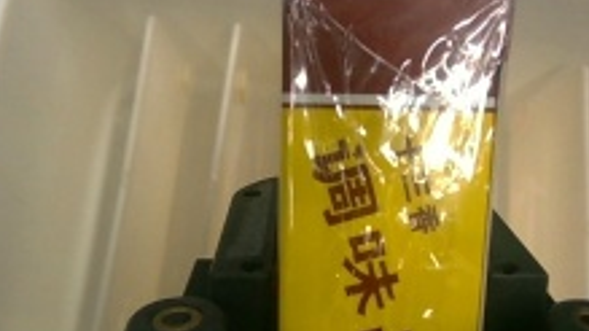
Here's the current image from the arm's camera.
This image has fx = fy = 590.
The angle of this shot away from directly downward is 18°.
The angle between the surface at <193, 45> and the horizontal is 89°.
